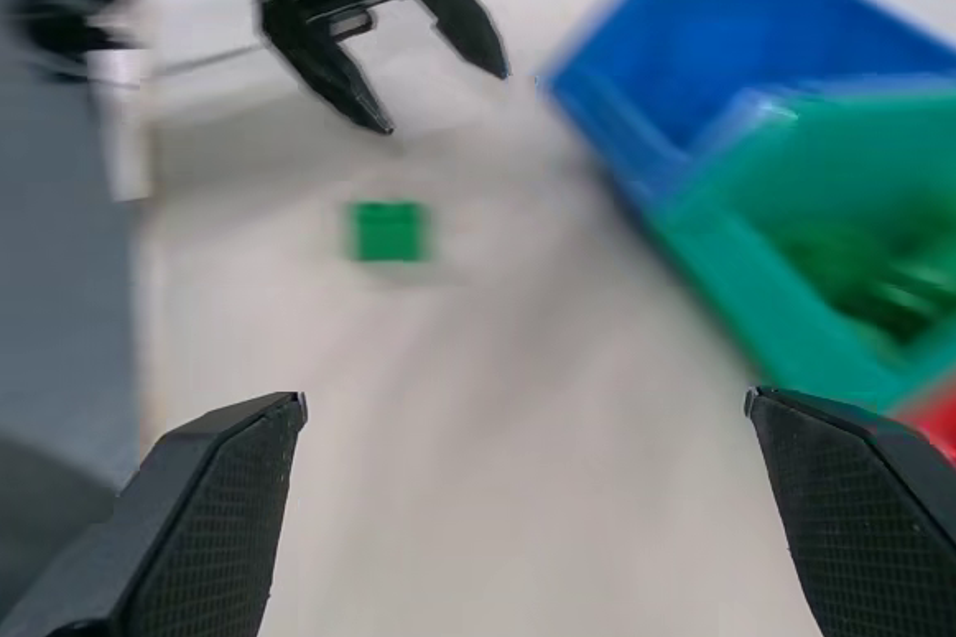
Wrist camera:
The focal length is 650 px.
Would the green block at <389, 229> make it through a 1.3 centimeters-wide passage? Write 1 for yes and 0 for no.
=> 0
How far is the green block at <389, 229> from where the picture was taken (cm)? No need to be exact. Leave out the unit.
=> 27
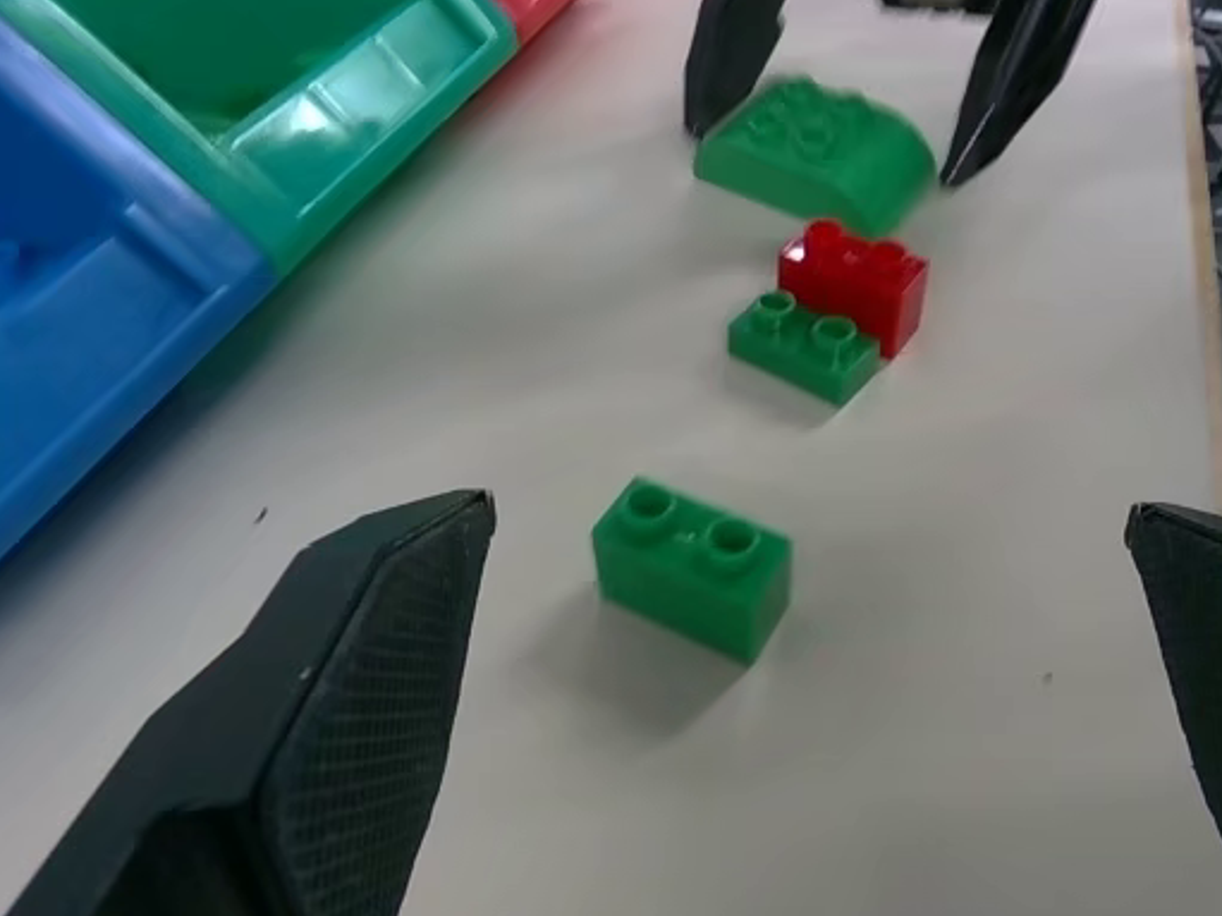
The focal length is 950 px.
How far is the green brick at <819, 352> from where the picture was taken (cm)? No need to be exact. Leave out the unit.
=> 21
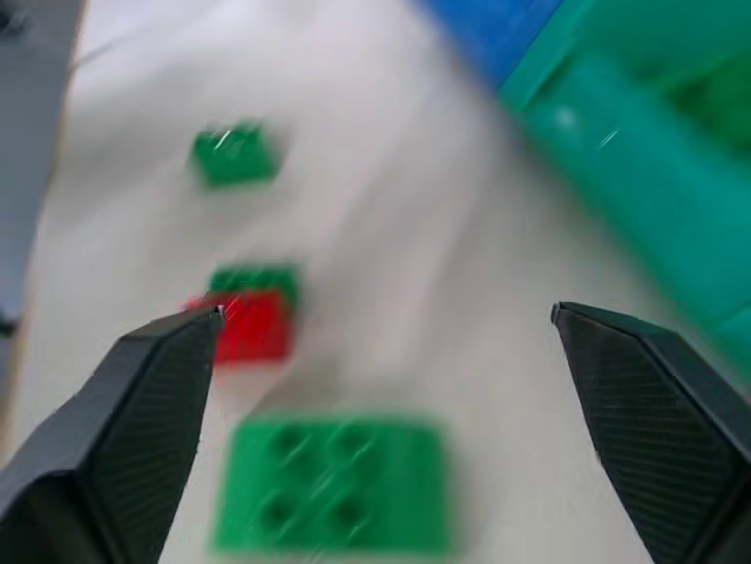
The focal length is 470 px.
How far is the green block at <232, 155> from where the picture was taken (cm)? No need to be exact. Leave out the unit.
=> 19
